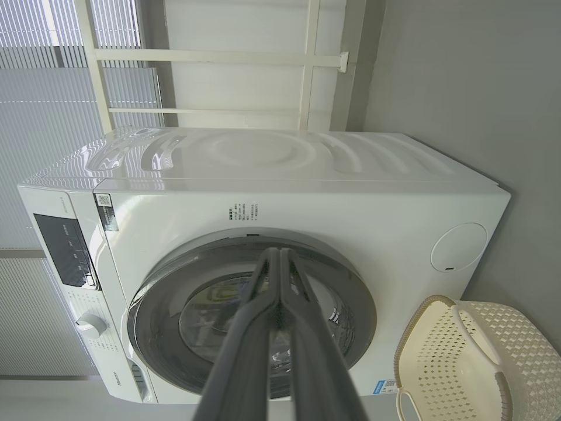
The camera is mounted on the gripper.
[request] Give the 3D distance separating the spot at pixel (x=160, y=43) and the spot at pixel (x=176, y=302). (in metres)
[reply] 0.939 m
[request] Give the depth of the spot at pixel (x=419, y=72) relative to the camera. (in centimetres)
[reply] 78.8 cm
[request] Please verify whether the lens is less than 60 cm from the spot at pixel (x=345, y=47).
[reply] nope
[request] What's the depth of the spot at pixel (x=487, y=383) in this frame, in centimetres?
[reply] 56.4 cm
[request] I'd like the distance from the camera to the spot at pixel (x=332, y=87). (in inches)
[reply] 42.5 in
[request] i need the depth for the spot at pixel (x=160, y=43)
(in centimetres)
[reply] 100.4 cm
